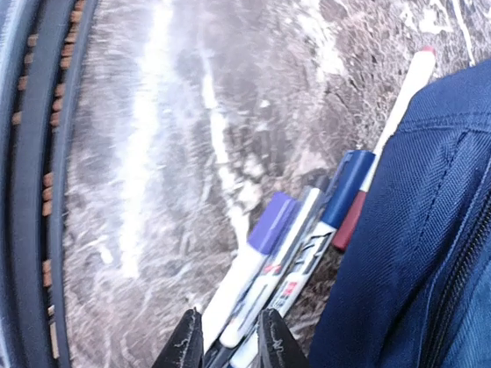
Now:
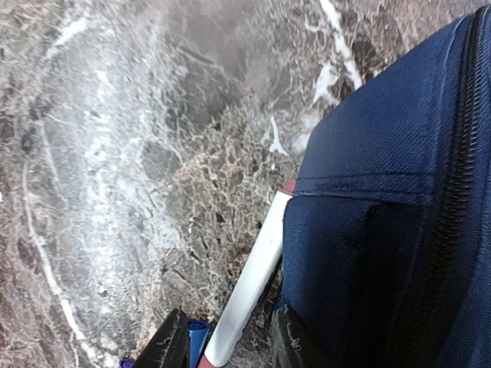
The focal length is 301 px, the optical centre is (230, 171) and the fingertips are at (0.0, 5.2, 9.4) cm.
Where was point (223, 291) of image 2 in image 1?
[372, 121]
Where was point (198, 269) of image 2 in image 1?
[355, 96]
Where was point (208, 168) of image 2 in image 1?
[367, 22]
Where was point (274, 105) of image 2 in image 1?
out of view
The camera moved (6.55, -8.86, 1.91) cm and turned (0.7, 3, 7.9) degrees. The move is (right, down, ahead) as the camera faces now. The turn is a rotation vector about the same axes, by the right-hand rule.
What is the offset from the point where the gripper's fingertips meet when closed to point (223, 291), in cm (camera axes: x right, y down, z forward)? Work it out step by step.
Same point in image 1: (372, 121)
Lens distortion: large, but it mostly cancels out here
With the camera's turn undone = (372, 121) rotated by (-0.7, -3, -7.9) degrees = (345, 108)
Parallax in y = 108 - 291 = -183 px
Pixels from centre = 108 - 171 = -63 px
Depth = (focal length * move down - pixels from centre * move ahead) / parallax = (301 * (-8.86) - (-63) * 1.91) / (-183) = (-2666.86 - (-120.33)) / (-183) = -2546.53 / (-183) = 13.9 cm
Right of the camera ≈ -0.4 cm
Down from the camera ≈ 5.8 cm
From the fingertips = (right, down, depth) - fingertips = (-0.4, 5.8, 13.9) - (0.0, 5.2, 9.4) = (-0.4, 0.6, 4.5) cm
Between the fingers? no
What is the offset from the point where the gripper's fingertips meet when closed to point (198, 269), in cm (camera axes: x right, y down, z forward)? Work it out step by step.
Same point in image 1: (355, 96)
Lens distortion: large, but it mostly cancels out here
With the camera's turn undone = (355, 96) rotated by (-0.7, -3, -7.9) degrees = (326, 86)
Parallax in y = 86 - 269 = -183 px
Pixels from centre = 86 - 171 = -85 px
Depth = (focal length * move down - pixels from centre * move ahead) / parallax = (301 * (-8.86) - (-85) * 1.91) / (-183) = (-2666.86 - (-162.35)) / (-183) = -2504.51 / (-183) = 13.7 cm
Right of the camera = (x - centre x) * depth / focal length = (198 - 230) * 13.7 / 301 = -1.5 cm
Down from the camera = (y - centre y) * depth / focal length = (269 - 171) * 13.7 / 301 = 4.5 cm
From the fingertips = (right, down, depth) - fingertips = (-1.5, 4.5, 13.7) - (0.0, 5.2, 9.4) = (-1.5, -0.7, 4.3) cm
Between the fingers? no
